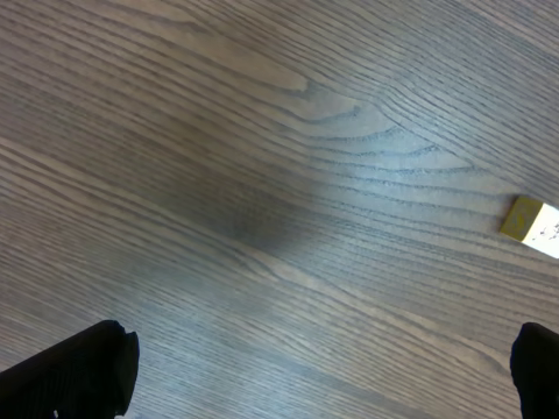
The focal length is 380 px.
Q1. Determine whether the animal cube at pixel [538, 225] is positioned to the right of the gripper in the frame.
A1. yes

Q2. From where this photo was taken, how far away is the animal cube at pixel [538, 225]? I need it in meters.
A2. 0.250 m

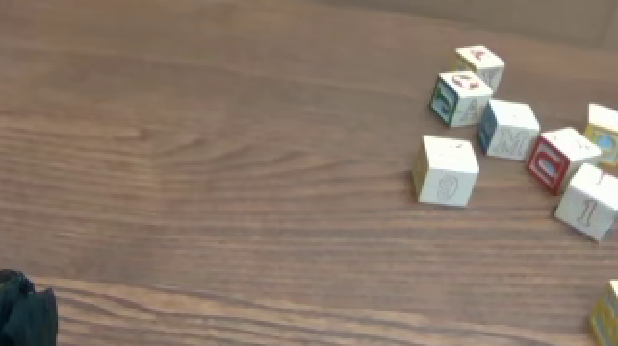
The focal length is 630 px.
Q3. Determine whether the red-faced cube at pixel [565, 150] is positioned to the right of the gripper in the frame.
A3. yes

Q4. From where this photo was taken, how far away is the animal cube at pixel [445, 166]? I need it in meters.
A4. 0.362 m

